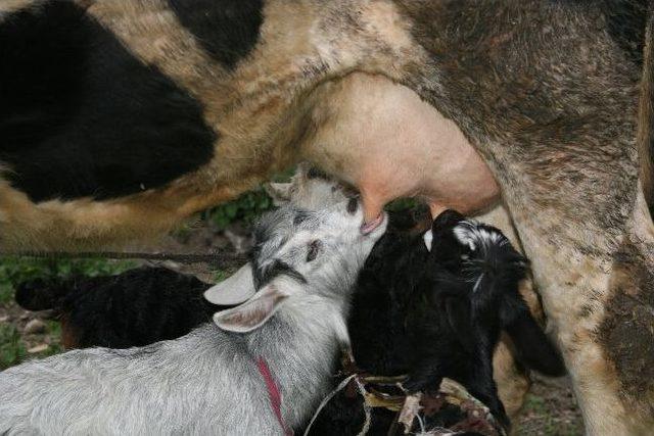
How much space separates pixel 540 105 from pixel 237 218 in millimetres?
4464

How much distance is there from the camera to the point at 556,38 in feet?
12.5

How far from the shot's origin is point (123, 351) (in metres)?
4.29

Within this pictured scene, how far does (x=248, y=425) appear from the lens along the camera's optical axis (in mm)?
4117

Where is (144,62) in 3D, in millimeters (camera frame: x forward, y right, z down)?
(4012, -729, -621)

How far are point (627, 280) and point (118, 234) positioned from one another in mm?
2222

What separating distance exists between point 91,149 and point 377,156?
1.25m

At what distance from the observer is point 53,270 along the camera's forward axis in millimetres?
7090

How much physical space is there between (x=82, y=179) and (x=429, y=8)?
1.59 m

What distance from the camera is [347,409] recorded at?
4617 millimetres

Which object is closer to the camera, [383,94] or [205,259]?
[383,94]

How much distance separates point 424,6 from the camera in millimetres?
3916

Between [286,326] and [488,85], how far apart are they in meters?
1.46

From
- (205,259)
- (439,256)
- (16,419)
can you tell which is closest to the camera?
(16,419)

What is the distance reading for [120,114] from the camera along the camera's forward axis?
13.3 feet

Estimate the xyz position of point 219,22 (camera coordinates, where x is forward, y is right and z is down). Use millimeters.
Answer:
(3967, -426, -772)

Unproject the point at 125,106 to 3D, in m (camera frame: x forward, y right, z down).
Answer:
(4.05, -0.81, -0.45)

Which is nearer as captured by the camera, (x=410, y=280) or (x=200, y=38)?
(x=200, y=38)

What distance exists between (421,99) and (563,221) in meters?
0.78

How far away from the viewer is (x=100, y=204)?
4.36 m

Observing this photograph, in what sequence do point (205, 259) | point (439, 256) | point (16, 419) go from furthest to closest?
point (205, 259)
point (439, 256)
point (16, 419)

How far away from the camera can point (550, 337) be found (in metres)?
4.23
